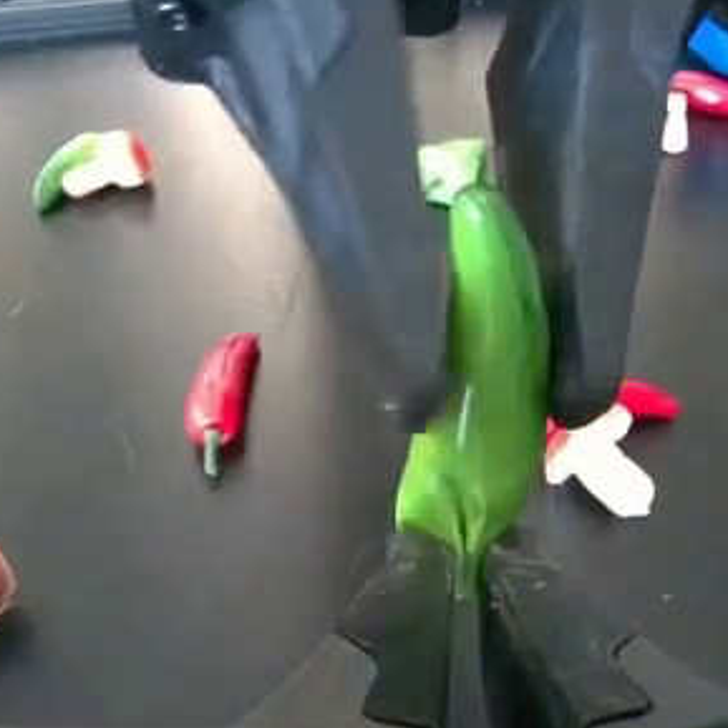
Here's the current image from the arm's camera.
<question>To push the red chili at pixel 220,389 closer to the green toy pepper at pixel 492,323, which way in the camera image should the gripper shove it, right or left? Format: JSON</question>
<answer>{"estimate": "right"}</answer>
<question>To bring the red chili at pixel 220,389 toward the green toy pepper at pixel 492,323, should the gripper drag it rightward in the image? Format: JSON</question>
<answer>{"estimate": "yes"}</answer>
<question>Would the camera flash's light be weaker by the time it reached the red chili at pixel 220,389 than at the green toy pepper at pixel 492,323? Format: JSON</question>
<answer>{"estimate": "yes"}</answer>
